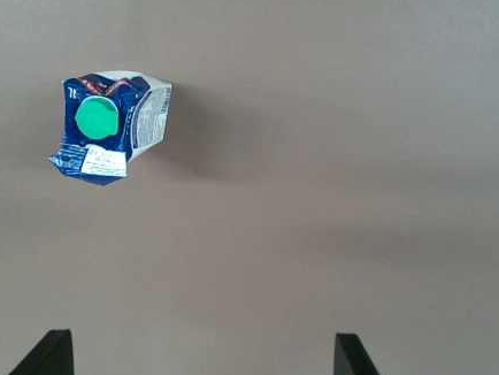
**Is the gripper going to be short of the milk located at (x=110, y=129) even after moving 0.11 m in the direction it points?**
Yes

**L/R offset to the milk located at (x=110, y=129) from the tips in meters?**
0.087 m left

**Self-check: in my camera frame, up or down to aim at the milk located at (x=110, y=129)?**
Up

